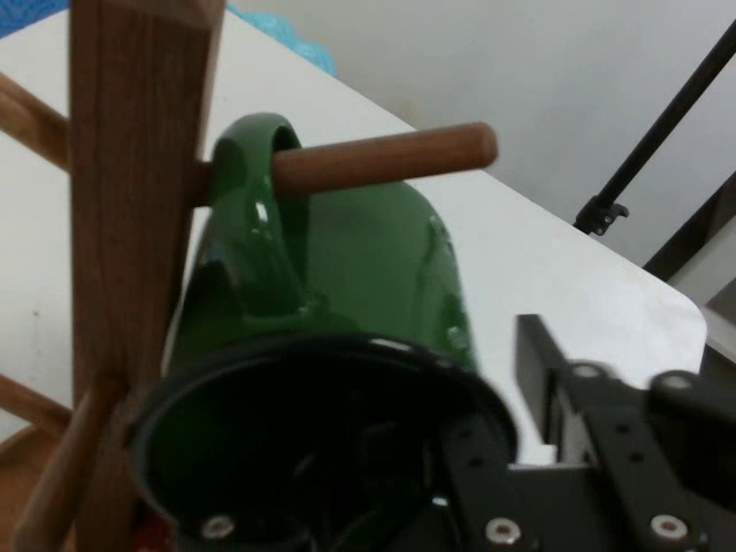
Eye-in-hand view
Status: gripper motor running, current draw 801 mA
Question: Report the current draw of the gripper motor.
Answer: 801 mA

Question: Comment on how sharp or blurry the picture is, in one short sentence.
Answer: The picture is somewhat soft and slightly blurry overall.

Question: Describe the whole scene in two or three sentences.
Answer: A green mug hangs by its handle from a peg on a wooden stand, with its dark-rimmed opening facing the camera. Black gripper parts with metal screws reach in along the bottom edge. Behind them are a white tabletop, a pale wall and a black pole.

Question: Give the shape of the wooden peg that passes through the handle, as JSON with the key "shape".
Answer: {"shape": "cylindrical rod"}

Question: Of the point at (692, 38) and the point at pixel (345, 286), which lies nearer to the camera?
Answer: The point at pixel (345, 286)

